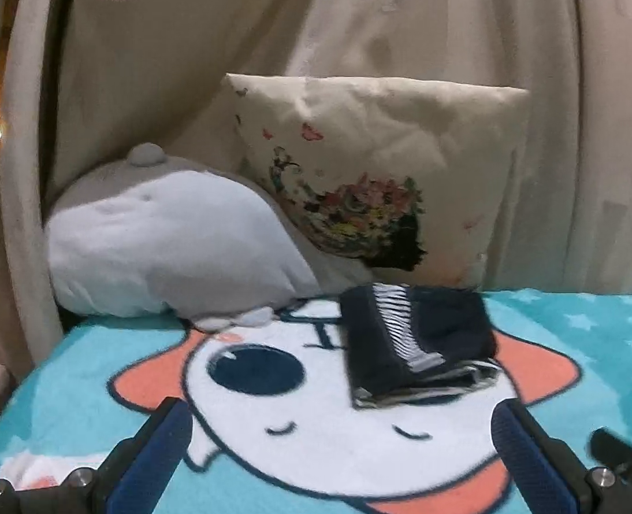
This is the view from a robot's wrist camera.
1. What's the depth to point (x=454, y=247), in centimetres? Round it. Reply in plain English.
The camera is separated from point (x=454, y=247) by 47 cm.
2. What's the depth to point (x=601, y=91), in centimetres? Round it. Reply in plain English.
The camera is separated from point (x=601, y=91) by 43 cm.
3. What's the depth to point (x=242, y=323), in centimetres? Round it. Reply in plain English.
The camera is separated from point (x=242, y=323) by 44 cm.
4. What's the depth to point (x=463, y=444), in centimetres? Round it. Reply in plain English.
The camera is separated from point (x=463, y=444) by 24 cm.
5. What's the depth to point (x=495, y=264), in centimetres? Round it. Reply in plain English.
The camera is separated from point (x=495, y=264) by 54 cm.
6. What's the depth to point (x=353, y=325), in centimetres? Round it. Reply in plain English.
The camera is separated from point (x=353, y=325) by 37 cm.
